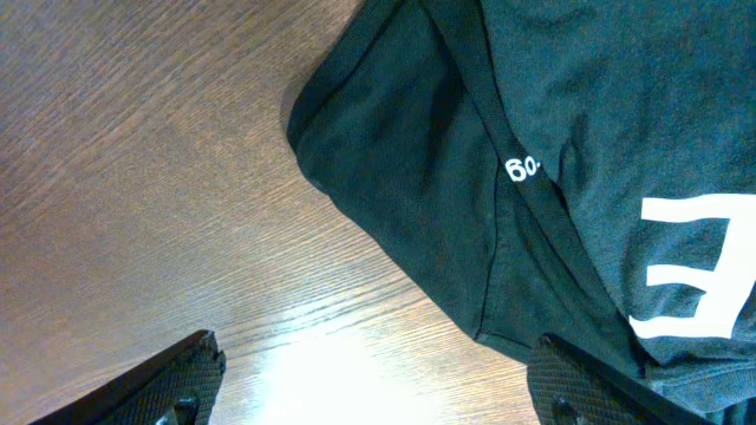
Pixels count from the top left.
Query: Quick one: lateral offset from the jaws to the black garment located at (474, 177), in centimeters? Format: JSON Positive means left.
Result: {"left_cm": -4.7}
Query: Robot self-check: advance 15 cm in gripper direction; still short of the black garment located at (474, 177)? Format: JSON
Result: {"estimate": false}
